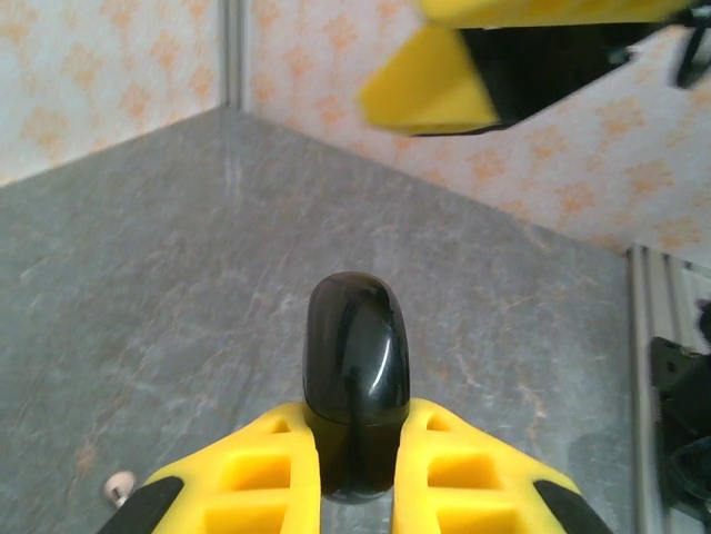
> So which is further, point (339, 236) or point (687, 398)?
point (339, 236)
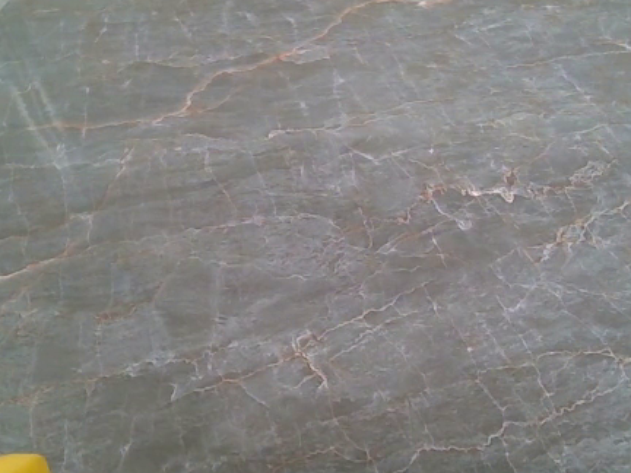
> So which is further, point (187, 12) or point (212, 132)?
point (187, 12)
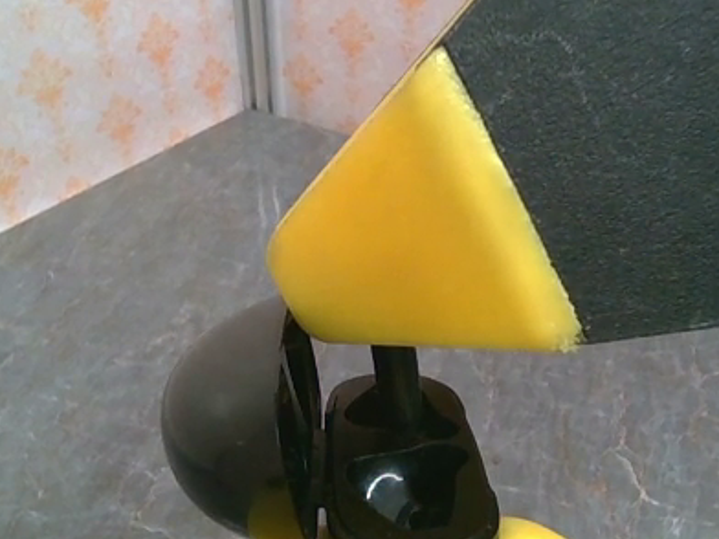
> So which is further, point (521, 439) or point (696, 213)?
point (521, 439)
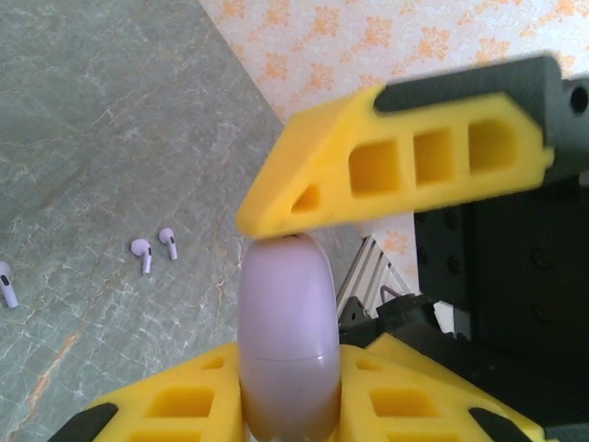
> So which is further, point (393, 23) or point (556, 439)?
point (393, 23)
